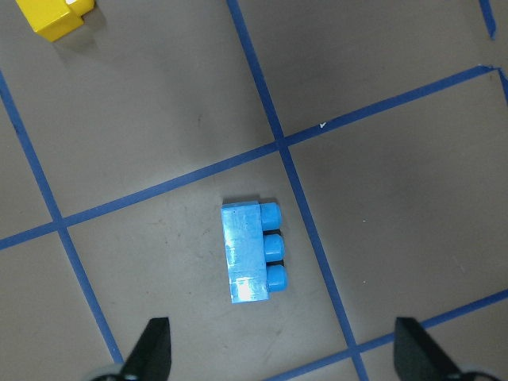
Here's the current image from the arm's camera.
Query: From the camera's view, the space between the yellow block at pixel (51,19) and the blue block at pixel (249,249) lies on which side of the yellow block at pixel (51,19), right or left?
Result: right
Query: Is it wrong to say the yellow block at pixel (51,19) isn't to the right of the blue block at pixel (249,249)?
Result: no
